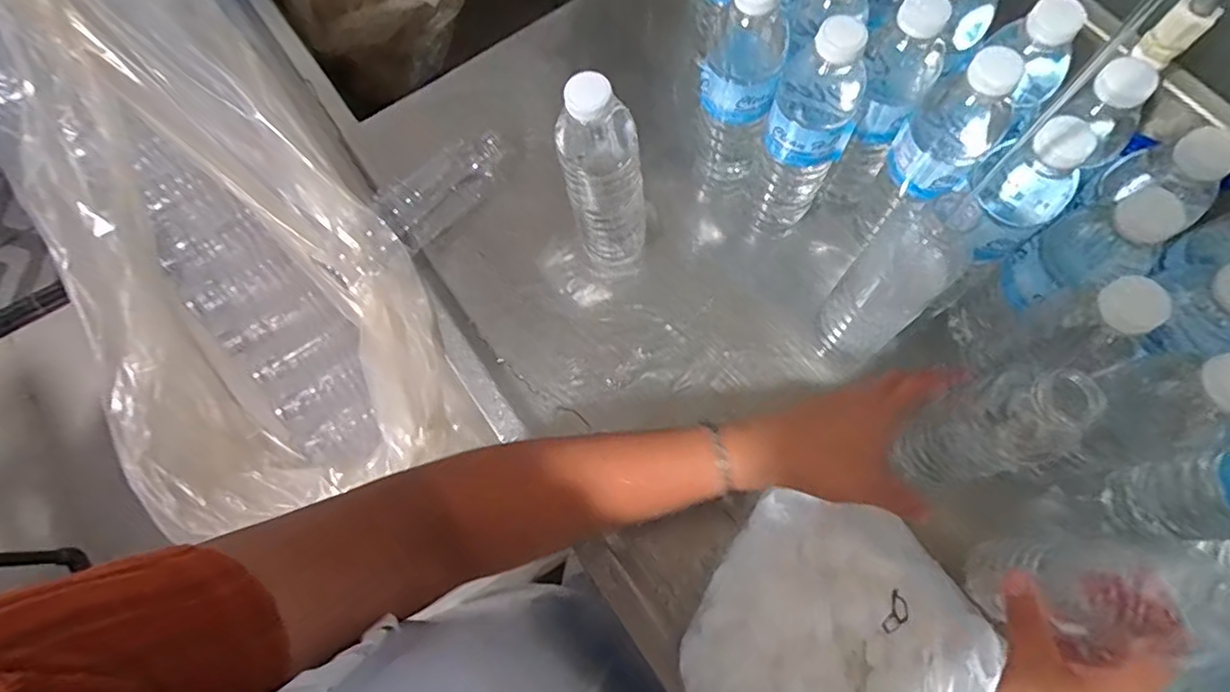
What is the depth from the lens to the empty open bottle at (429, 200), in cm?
58.0
